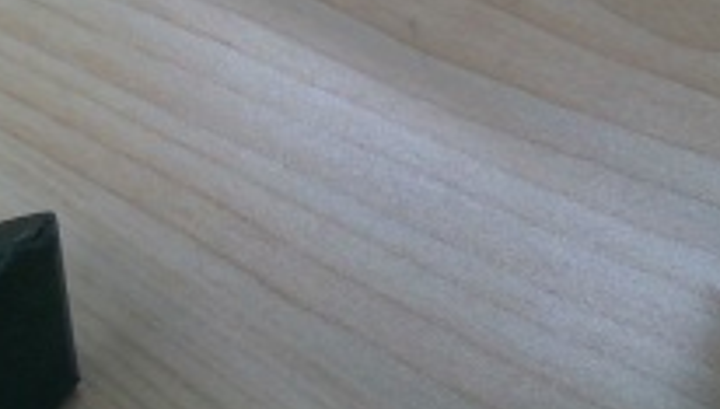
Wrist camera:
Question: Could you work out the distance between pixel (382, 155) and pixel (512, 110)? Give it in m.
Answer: ~0.021 m

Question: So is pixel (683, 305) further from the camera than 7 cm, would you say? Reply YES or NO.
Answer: YES

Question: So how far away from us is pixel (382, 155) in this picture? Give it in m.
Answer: ~0.113 m

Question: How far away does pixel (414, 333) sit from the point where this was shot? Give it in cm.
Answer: ~10.1 cm

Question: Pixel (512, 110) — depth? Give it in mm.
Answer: ~116 mm

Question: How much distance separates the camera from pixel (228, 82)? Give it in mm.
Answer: ~118 mm

